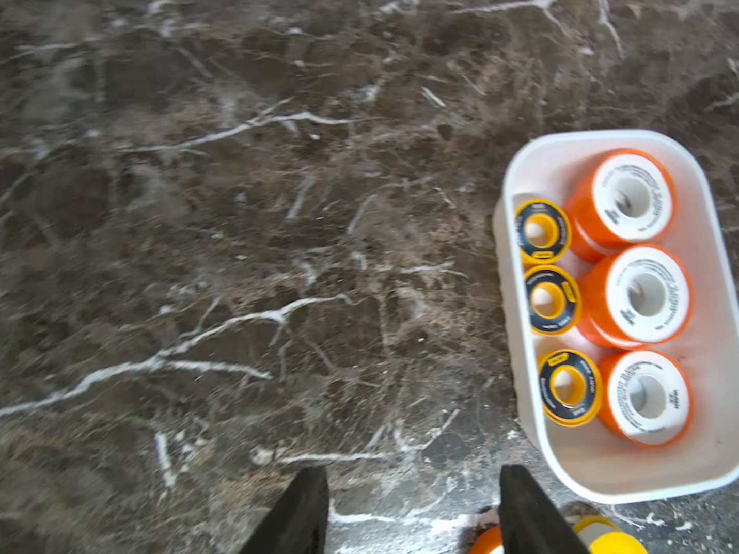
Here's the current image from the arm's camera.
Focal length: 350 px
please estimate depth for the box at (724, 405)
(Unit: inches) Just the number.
8.8
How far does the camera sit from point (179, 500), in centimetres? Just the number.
27.8
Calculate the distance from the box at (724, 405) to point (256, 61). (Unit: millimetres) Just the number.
476
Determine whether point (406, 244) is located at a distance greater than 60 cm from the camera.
no
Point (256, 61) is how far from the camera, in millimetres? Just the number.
347
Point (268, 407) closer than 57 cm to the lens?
yes
